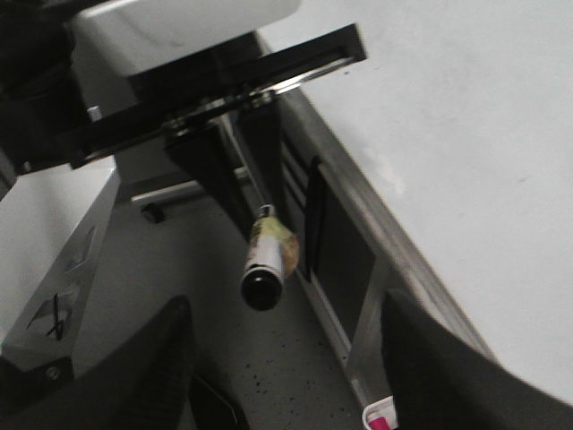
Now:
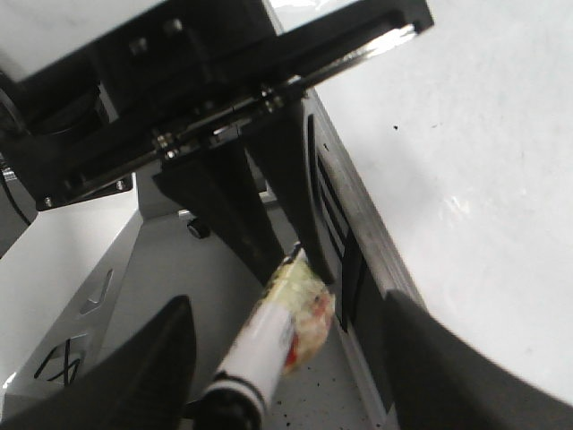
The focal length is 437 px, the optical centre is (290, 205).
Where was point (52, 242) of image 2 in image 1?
[33, 205]
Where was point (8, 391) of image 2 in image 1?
[3, 346]
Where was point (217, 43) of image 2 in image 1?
moved
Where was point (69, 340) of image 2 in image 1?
[56, 297]
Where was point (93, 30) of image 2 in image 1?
moved
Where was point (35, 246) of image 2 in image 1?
[17, 210]
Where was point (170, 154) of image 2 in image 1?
moved
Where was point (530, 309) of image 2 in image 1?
[456, 190]
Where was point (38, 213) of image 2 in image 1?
[18, 178]
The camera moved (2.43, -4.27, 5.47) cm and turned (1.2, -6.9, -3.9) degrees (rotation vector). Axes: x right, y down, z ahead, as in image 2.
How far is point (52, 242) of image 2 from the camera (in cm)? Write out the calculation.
Same point in image 1: (33, 205)
Lens distortion: small
With the camera's turn undone = (33, 205) rotated by (-1.2, 6.9, 3.9) degrees = (100, 199)
Shift in x = 100 - 52 = 48 px
Pixels from centre = 100 - 290 = -190 px
Depth = (focal length * move right - pixels from centre * move ahead) / shift = (437 * 2.43 - (-190) * 5.47) / 48 = (1061.91 - (-1039.3)) / 48 = 2101.21 / 48 = 43.8 cm
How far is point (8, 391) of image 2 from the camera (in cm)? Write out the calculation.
Same point in image 1: (3, 346)
Lens distortion: small
With the camera's turn undone = (3, 346) rotated by (-1.2, 6.9, 3.9) degrees = (63, 329)
Shift in y = 329 - 391 = -62 px
Pixels from centre = 329 - 205 = 124 px
Depth = (focal length * move down - pixels from centre * move ahead) / shift = (437 * (-4.27) - 124 * 5.47) / (-62) = (-1865.99 - 678.28) / (-62) = -2544.27 / (-62) = 41.0 cm
